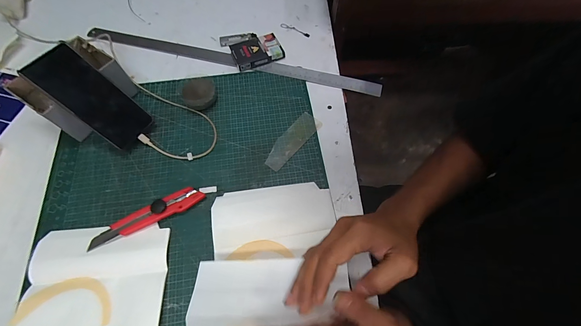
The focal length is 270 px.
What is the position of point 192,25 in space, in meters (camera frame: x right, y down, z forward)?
(-0.227, -0.318, 0.613)

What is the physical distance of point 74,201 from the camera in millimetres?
419

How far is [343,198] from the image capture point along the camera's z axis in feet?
1.387

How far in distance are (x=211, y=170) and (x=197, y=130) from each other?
8.5 centimetres

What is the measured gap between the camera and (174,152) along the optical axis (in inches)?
17.96

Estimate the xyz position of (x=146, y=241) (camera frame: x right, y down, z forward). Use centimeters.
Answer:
(-21.1, 11.4, 38.7)

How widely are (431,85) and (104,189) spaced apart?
1.363 metres

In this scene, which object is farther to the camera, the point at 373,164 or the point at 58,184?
the point at 373,164

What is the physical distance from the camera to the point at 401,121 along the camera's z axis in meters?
1.268

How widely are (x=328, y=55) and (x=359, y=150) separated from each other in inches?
28.39

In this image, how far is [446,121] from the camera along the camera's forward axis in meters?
1.279

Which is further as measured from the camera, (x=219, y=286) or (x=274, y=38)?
(x=274, y=38)

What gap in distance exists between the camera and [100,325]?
0.333 metres

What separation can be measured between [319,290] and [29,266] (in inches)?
16.25

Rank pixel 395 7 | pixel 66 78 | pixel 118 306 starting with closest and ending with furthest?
pixel 118 306 < pixel 66 78 < pixel 395 7

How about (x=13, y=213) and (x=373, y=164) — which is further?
(x=373, y=164)

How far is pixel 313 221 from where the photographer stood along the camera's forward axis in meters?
0.394

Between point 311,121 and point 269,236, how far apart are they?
216 mm

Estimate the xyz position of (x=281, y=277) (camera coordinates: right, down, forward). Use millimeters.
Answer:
(-10, 127, 295)

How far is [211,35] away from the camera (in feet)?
1.920

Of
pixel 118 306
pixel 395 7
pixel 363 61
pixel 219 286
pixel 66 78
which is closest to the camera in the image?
pixel 219 286

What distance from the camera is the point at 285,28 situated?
597mm

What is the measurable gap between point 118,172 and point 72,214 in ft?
0.289
